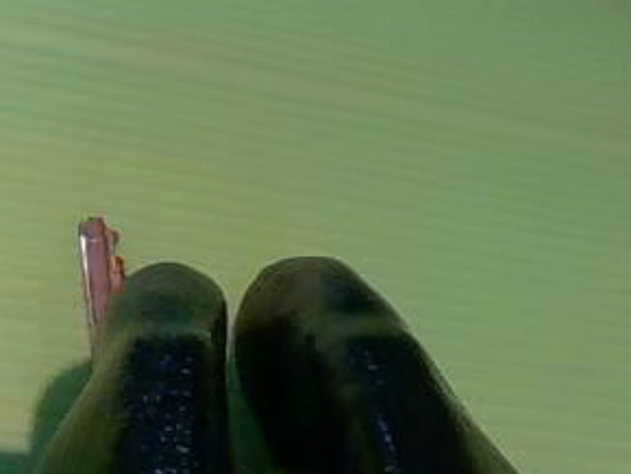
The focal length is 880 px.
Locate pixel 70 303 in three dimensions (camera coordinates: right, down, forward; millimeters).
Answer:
(-33, 9, 117)

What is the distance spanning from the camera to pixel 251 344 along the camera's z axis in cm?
10.4

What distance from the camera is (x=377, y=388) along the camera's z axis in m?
0.071

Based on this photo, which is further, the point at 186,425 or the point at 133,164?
the point at 133,164

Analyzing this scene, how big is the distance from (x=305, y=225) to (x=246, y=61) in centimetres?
3.1

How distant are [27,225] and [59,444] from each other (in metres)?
0.055

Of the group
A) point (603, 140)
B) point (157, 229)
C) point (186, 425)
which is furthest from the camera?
point (603, 140)

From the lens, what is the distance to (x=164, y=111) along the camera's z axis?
0.137 metres

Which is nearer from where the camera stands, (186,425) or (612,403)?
(186,425)

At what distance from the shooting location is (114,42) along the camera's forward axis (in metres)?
0.140

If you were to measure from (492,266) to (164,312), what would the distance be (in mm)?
76

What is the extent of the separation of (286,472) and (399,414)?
2.4cm

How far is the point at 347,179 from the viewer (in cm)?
14.4

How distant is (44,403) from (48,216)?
0.091 feet

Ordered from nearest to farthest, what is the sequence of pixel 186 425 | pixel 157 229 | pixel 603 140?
1. pixel 186 425
2. pixel 157 229
3. pixel 603 140

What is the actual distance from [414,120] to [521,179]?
2.1 cm

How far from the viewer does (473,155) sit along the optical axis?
0.511 feet

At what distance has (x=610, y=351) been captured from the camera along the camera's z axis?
0.145 meters

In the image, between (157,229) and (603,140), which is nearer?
(157,229)

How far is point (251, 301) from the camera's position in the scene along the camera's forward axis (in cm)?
10.7

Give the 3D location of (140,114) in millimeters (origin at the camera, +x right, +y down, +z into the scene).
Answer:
(-27, -19, 135)

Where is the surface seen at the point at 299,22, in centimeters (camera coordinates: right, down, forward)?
(-0.3, -3.8, 15.6)

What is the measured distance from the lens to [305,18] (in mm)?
157
